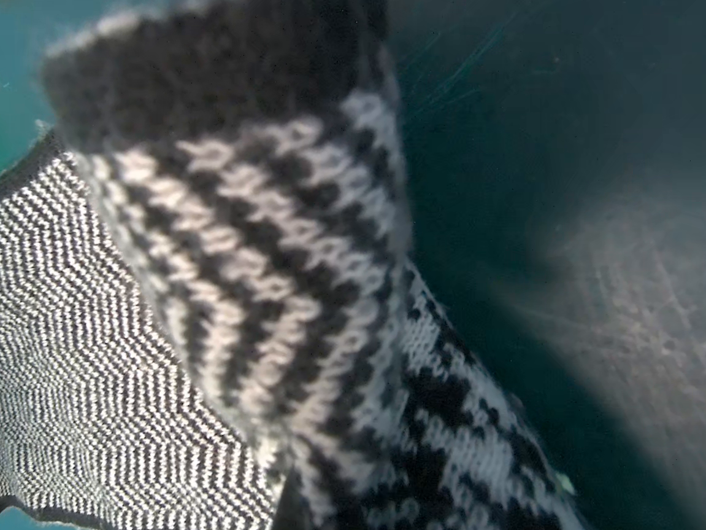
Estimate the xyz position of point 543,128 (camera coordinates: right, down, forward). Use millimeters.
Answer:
(50, -34, 116)

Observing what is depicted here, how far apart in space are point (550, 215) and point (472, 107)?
0.036 m

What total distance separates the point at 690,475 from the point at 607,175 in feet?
0.277

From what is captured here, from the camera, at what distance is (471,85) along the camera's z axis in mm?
119

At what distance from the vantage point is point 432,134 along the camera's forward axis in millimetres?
126

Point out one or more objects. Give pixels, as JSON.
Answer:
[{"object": "scarf", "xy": [77, 356]}]

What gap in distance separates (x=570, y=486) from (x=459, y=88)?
123mm

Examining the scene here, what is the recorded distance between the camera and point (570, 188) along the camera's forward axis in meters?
0.118

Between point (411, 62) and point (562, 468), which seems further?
point (562, 468)

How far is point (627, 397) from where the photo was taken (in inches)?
5.12

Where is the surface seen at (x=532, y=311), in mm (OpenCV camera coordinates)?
(53, 13, 132)

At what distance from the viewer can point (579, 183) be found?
11.7 cm

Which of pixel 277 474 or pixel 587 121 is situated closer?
pixel 277 474

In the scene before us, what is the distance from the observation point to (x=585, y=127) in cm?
11.3

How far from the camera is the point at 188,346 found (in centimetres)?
7.6

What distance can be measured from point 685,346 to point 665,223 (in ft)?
0.105

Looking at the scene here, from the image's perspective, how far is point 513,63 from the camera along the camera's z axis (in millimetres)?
114
